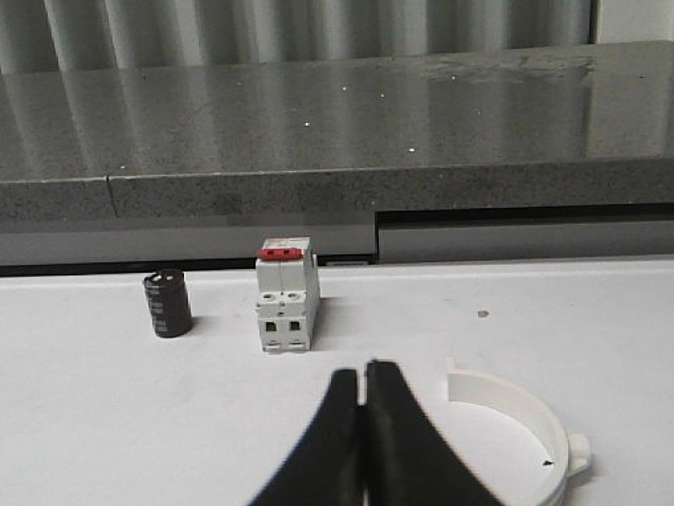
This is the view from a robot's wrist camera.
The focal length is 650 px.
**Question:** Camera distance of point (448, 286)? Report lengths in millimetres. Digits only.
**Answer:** 552

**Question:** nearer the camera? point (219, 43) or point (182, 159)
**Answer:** point (182, 159)

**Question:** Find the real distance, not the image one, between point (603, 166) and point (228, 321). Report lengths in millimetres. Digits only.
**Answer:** 328

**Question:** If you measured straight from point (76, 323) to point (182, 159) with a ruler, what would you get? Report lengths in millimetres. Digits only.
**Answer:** 170

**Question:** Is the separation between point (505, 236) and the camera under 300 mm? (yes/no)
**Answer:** No

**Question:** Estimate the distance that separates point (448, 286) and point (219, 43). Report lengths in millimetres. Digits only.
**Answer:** 740

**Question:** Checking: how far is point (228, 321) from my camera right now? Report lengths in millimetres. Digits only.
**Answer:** 529

